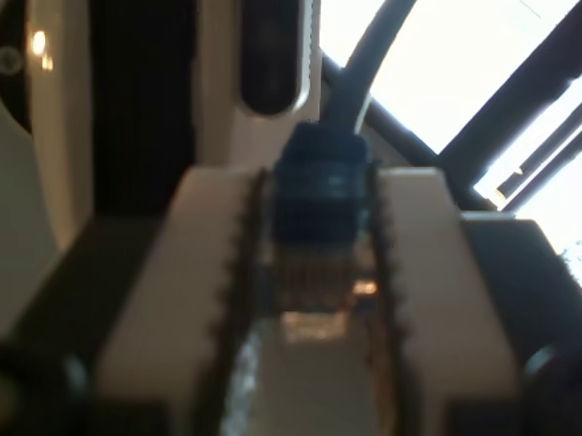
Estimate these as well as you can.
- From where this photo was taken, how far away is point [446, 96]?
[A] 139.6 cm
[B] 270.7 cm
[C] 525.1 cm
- B
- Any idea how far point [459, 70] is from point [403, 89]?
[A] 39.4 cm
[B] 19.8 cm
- B
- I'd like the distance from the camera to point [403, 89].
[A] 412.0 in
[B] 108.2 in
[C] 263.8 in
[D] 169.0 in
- B
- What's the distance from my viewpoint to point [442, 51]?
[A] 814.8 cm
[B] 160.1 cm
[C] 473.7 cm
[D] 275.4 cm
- D
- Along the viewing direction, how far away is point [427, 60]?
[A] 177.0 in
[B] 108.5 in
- B
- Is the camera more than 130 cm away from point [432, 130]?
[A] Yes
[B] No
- A
